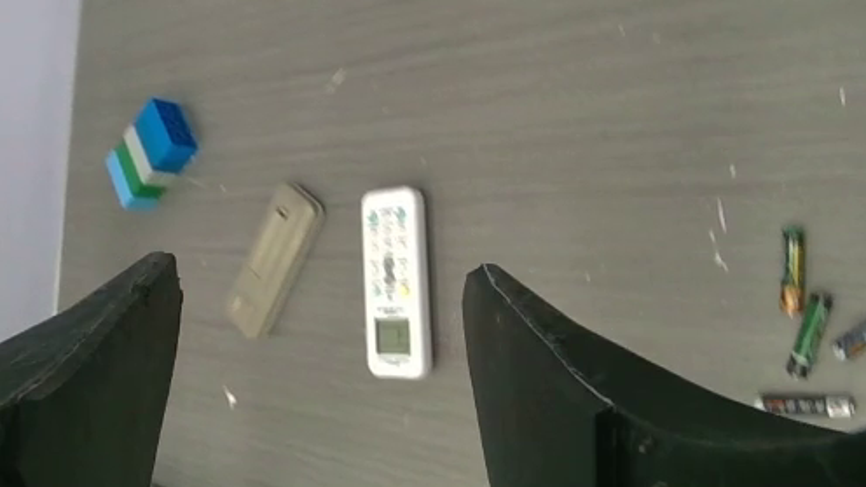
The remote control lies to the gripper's right.
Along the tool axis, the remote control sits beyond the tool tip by 207 mm.
